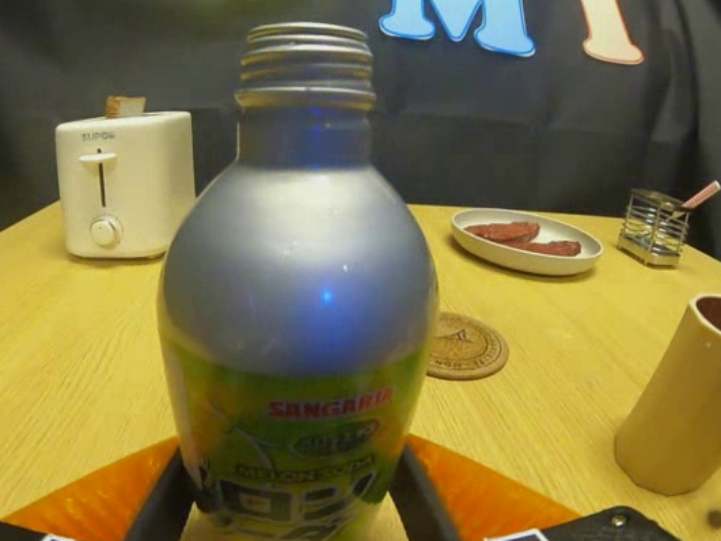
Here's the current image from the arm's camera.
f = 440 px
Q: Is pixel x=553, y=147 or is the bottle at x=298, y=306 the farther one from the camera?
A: The more distant is pixel x=553, y=147.
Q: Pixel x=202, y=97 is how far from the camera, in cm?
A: It's about 67.9 centimetres away.
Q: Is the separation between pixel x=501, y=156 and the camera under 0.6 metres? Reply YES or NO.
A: NO
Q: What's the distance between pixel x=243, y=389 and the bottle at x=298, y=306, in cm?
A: Around 2.2 centimetres, point to point.
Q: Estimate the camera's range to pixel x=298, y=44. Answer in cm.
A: It's 7.9 centimetres away.
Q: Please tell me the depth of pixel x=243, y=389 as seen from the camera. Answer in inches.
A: I'd say 3.2 inches.
